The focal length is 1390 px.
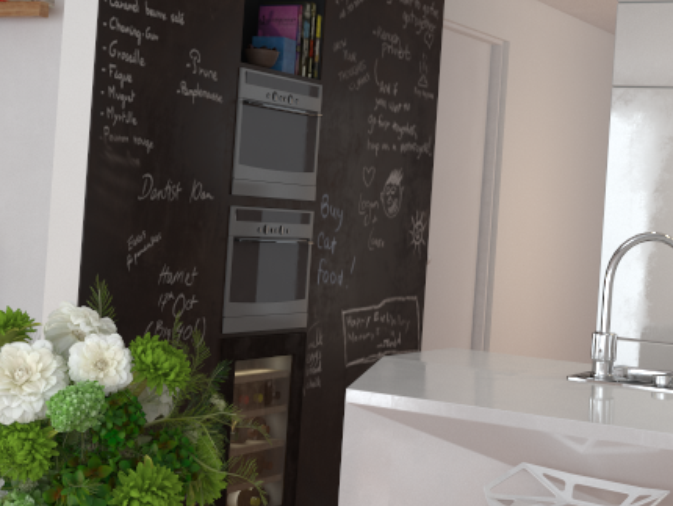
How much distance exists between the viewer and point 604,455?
10.2 ft

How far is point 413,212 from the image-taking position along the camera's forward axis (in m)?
6.32

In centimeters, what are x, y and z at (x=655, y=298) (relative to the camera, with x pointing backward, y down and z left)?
(-498, 16, -114)

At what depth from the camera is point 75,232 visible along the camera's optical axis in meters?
4.36

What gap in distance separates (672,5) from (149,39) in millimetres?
1877

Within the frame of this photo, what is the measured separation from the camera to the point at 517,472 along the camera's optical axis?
10.3 ft

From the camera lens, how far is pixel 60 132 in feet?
14.4

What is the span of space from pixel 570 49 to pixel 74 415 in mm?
6776

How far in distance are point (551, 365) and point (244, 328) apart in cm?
153

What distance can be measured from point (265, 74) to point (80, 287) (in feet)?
4.05

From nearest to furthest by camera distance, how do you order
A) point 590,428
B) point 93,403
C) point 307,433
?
point 93,403 → point 590,428 → point 307,433

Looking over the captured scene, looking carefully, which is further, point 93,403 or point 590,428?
point 590,428

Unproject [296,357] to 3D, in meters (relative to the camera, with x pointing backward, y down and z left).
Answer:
(-5.49, 0.41, 0.16)

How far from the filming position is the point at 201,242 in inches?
193

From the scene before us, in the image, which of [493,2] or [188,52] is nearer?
[188,52]

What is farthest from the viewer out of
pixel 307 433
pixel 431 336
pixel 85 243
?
pixel 431 336

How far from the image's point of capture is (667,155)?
16.3 ft

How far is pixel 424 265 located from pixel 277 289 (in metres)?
1.29

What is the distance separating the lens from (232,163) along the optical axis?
5022 millimetres

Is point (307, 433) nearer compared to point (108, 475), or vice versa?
point (108, 475)

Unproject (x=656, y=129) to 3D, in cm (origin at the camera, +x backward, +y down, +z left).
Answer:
(-498, -45, -115)

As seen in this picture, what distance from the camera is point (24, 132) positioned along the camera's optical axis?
5.18 metres

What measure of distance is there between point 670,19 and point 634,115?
0.36 meters
